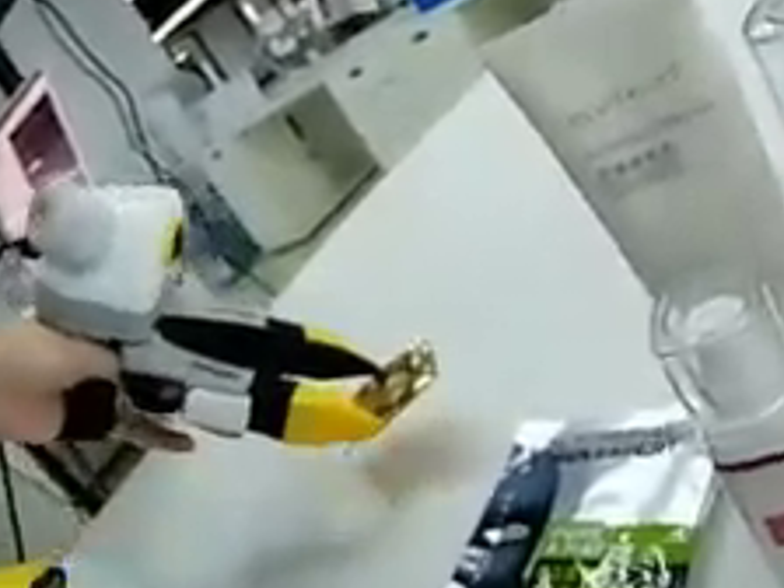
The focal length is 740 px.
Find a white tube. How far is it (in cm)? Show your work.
Pixel: (624, 85)
Opposite edges: (571, 178), (742, 108)
Apparent size = √((742 - 571)² + (178 - 108)²) = 185 px
Actual size ≈ 5.0 cm
Depth = focal length × actual size / apparent size = 740 × 5.0 / 185 = 20.0 cm
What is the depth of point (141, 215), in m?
0.327
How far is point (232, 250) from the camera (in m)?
4.155
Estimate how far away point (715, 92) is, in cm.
17.9
